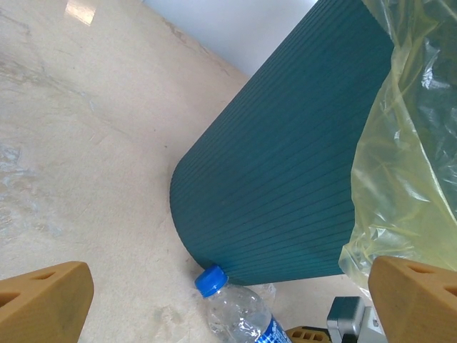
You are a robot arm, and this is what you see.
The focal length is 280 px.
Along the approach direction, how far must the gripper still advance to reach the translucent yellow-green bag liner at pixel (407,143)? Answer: 4.5 cm
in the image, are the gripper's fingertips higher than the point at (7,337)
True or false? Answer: true
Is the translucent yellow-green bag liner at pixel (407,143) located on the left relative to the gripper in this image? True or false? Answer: false
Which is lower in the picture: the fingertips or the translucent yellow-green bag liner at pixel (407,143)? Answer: the fingertips
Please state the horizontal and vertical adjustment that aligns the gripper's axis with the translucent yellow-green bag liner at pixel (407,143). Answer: 7.9 cm right, 2.9 cm up
